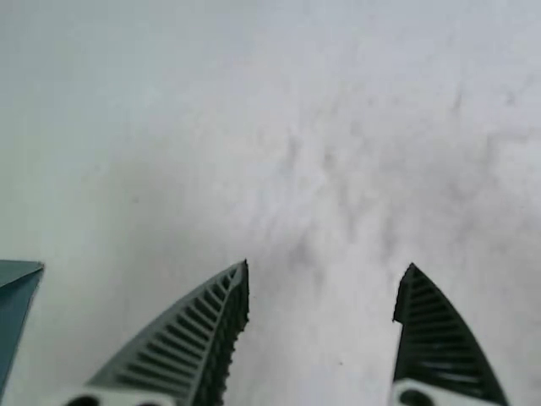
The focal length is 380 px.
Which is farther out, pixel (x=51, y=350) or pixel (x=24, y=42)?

Pixel (x=24, y=42) is deeper.

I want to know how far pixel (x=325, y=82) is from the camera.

I'd say 20.0 centimetres.

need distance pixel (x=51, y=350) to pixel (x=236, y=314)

Looks like 11.4 centimetres.

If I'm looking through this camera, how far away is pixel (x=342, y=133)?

It's 18.8 centimetres away.

